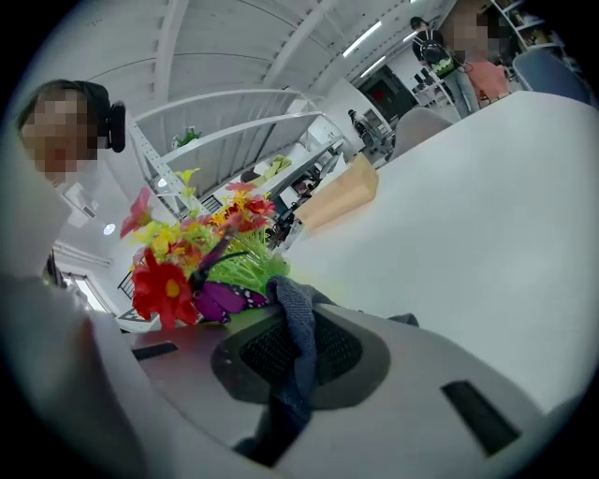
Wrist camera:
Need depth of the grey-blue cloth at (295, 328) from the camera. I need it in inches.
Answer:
About 3.2 in.
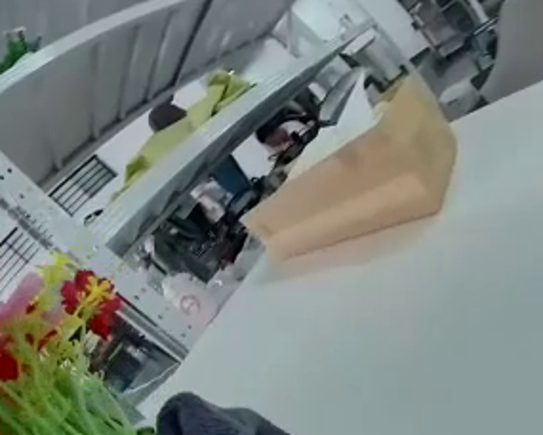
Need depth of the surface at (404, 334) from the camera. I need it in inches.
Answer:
About 6.0 in.
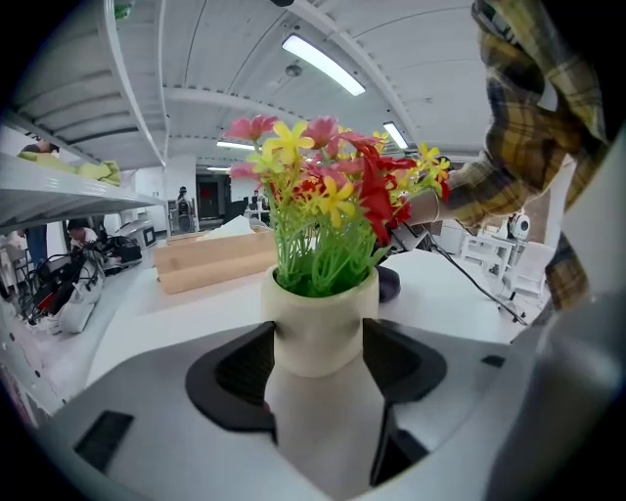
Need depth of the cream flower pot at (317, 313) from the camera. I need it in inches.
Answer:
About 3.1 in.
